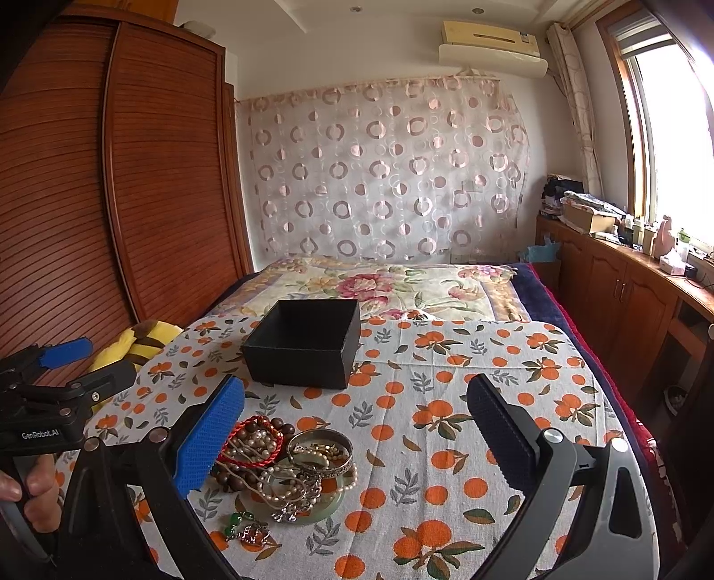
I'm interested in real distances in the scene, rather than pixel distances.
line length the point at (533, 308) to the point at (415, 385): 0.94 m.
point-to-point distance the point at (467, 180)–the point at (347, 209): 0.98 m.
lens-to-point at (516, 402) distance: 0.25 m.
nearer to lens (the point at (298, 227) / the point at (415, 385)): The point at (415, 385).
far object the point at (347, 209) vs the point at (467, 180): The point at (347, 209).
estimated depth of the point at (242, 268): 1.46 m.
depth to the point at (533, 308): 0.96 m.
